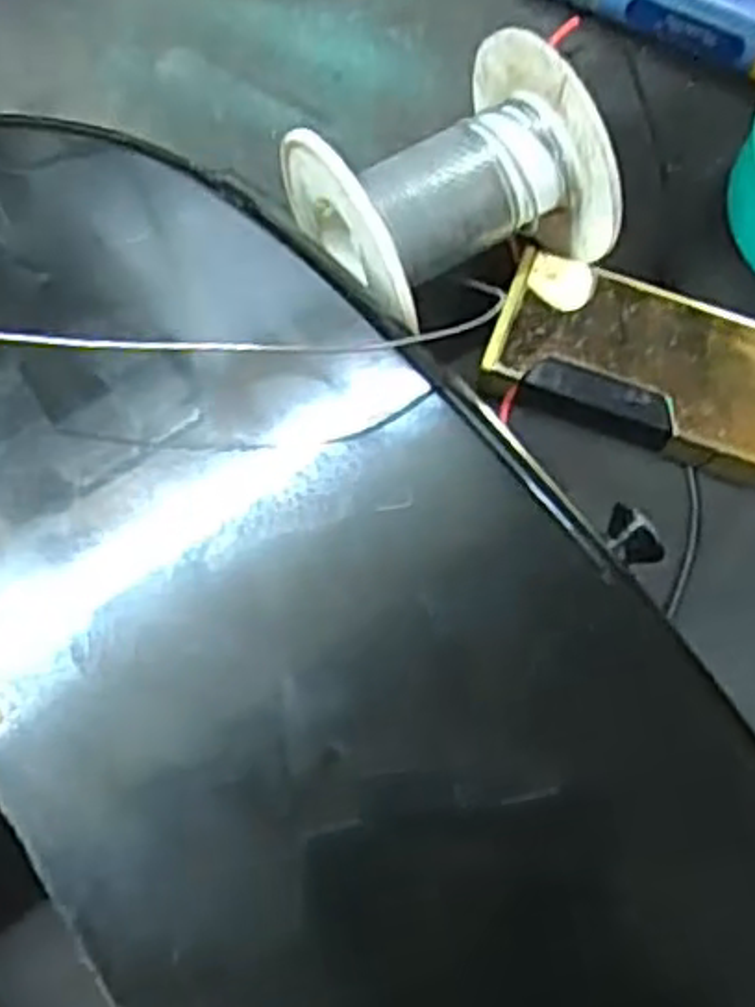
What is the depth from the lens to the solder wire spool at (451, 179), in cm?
24.7
